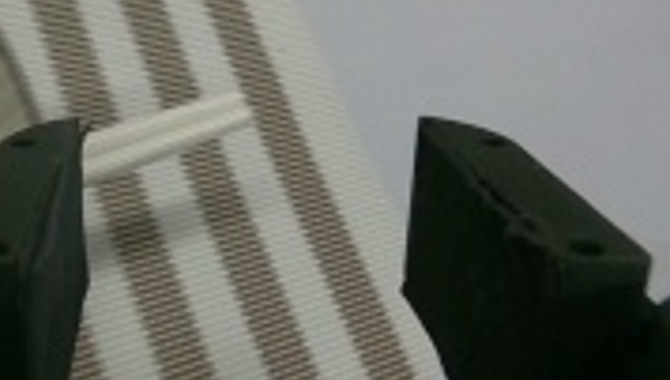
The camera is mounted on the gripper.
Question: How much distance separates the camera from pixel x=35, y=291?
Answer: It's 6.8 cm away.

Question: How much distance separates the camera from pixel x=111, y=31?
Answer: It's 19.7 cm away.

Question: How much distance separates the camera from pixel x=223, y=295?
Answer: It's 18.3 cm away.

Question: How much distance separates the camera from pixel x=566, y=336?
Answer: It's 7.7 cm away.

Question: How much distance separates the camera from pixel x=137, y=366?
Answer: It's 16.9 cm away.

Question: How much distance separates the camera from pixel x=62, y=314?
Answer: It's 7.9 cm away.

